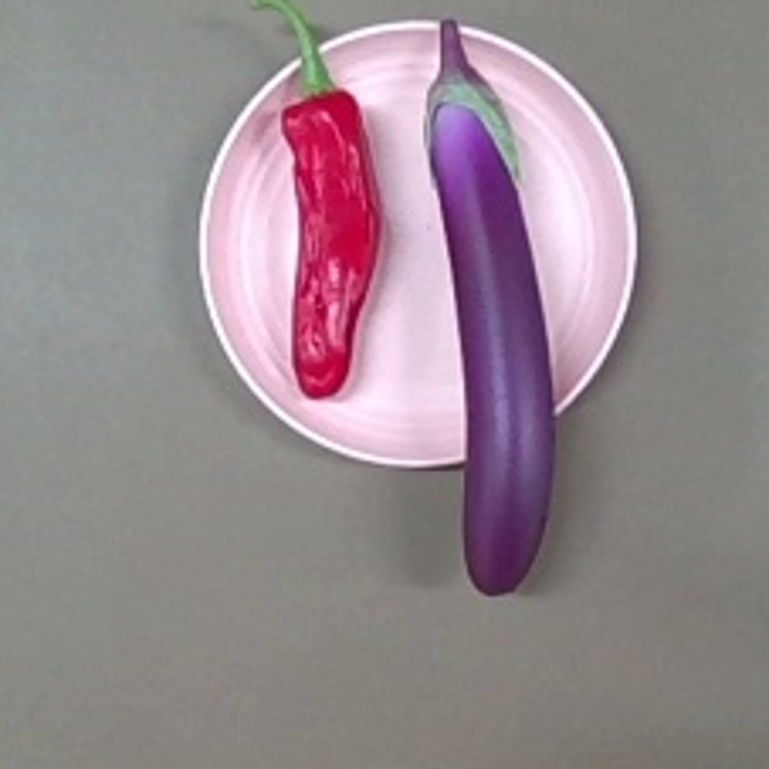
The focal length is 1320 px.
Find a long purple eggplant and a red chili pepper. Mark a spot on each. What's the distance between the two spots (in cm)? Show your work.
Long purple eggplant: pixel (465, 116), depth ≈ 55.3 cm
Red chili pepper: pixel (337, 184), depth ≈ 57.5 cm
Difference across the image ≈ 5.9 cm
Depth difference = 57.5 - 55.3 = 2.2 cm
Straight-line distance = √(difference across the image² + depth difference²) = √(5.9² + 2.2²) = 6.3 cm
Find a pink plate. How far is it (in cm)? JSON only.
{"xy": [398, 411], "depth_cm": 62.3}
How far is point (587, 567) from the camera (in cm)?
63.6
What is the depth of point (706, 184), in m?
0.611
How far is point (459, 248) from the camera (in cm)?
55.5
